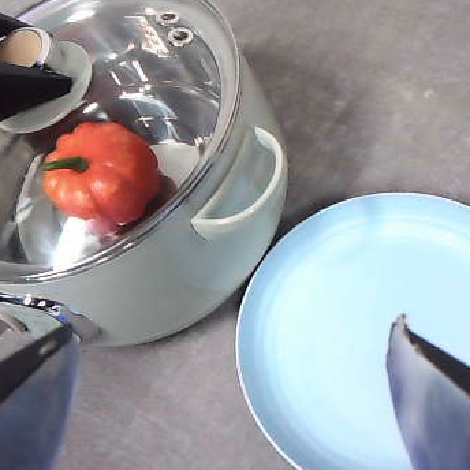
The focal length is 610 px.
How far apart sideways are the gripper tips and the pumpkin near (103,172), and in what direction? No need to be exact.
9 cm left
I need the approach-axis distance from the fingertips to the pumpkin near (103,172). No need to be exact.
approx. 28 cm
